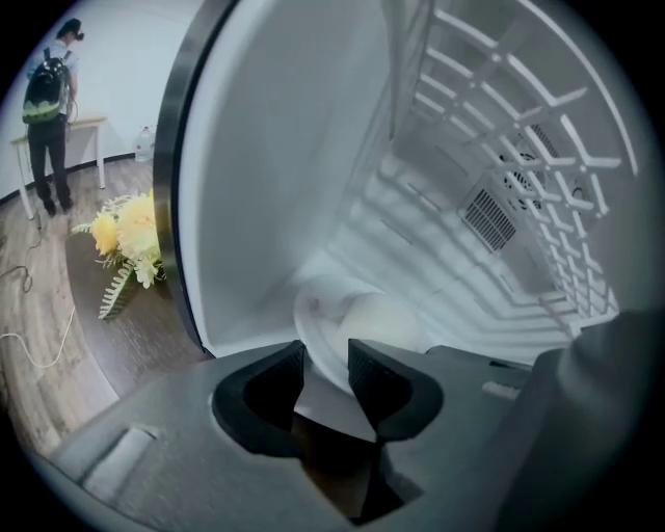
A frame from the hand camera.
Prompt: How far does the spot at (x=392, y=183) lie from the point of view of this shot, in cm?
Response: About 18.5 cm.

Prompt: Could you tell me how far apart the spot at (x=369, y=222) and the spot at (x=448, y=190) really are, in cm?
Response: About 11.7 cm.

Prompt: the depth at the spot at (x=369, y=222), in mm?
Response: About 218 mm.

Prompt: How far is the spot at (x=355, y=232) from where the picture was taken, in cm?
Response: About 23.0 cm.

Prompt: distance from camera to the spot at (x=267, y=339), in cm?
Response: About 10.2 cm.

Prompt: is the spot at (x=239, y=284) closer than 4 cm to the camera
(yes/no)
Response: No.

